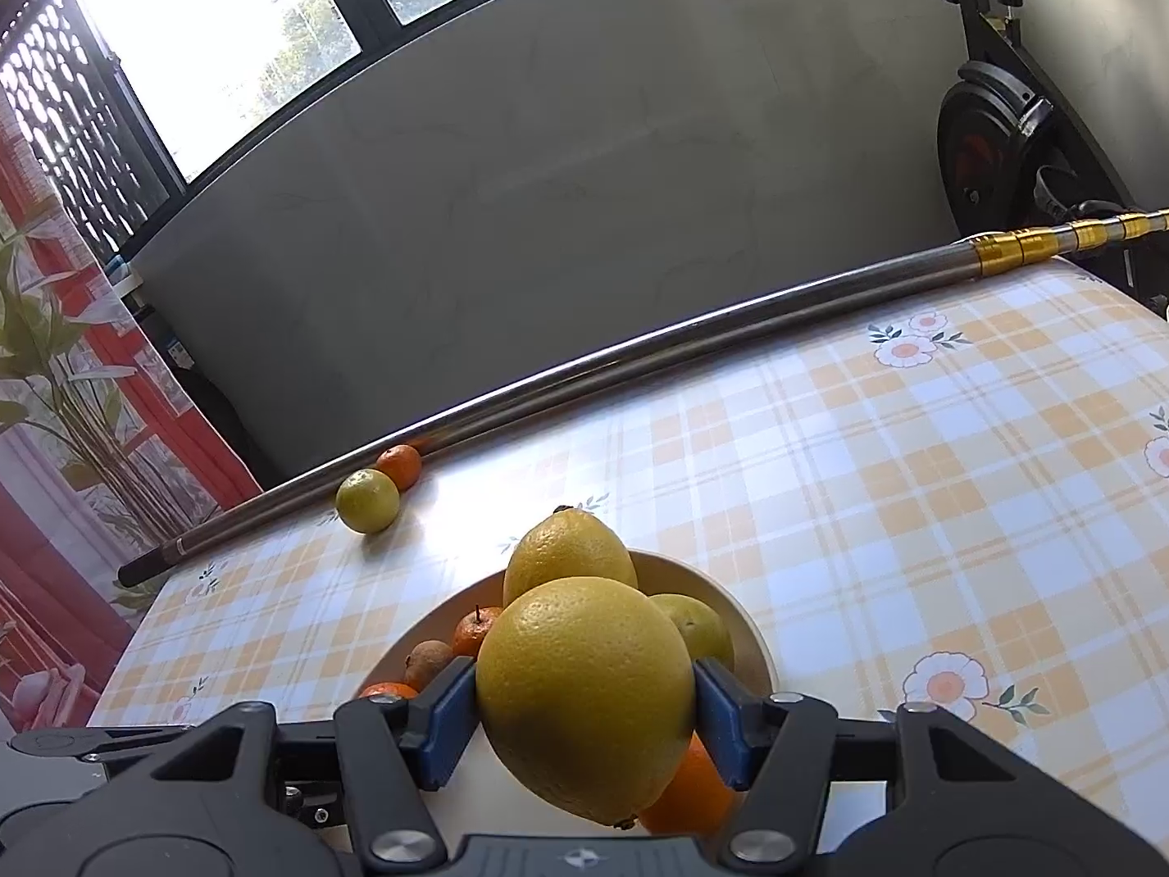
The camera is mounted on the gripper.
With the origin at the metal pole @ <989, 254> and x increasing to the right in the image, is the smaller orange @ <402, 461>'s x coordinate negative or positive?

negative

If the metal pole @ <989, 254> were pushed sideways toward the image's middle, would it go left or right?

left

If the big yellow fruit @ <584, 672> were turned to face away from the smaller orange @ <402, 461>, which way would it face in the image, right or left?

right

